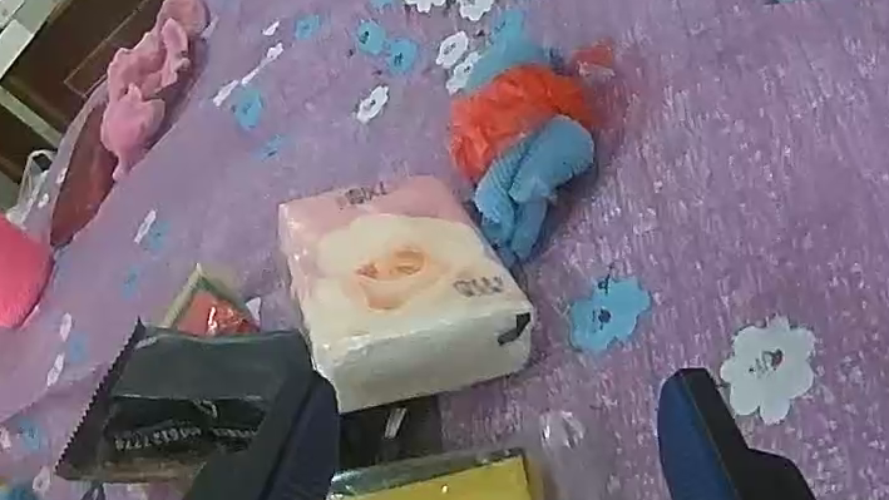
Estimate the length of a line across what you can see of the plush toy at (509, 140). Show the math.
Actual span ≈ 4.2 cm
Edge pixels: (452, 101), (569, 181)
Apparent span = √((569 − 452)² + (181 − 101)²) = 142 px
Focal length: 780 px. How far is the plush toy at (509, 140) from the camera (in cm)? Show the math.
Depth = focal length × actual span / apparent span = 780 × 4.2 / 142 = 23.1 cm
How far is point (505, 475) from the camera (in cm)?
15.9
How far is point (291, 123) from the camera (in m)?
0.383
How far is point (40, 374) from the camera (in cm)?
43.6
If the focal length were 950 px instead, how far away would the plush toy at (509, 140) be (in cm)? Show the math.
Depth = focal length × actual span / apparent span = 950 × 4.2 / 142 = 28.1 cm
